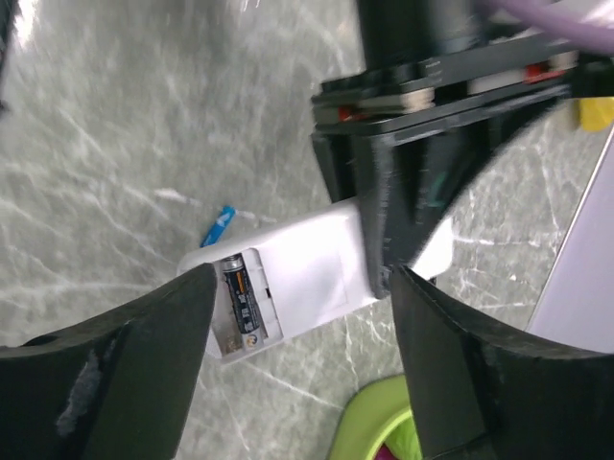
Distance from the fingertips to the dark battery at pixel [233, 265]: 3 cm.
